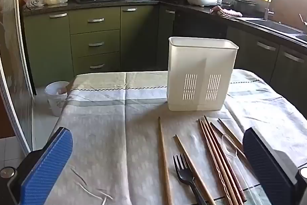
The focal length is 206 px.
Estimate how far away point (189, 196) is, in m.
0.264
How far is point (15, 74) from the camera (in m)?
1.041
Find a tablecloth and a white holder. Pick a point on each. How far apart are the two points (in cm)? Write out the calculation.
Tablecloth: at (105, 141), depth ≈ 36.3 cm
White holder: at (201, 77), depth ≈ 42.7 cm
Difference across the image ≈ 22.5 cm
Depth difference = 42.7 - 36.3 = 6.4 cm
Distance = sqrt(difference across the image^2 + depth difference^2) = sqrt(22.5^2 + 6.4^2) = 23.4 cm
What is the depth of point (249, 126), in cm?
41.6
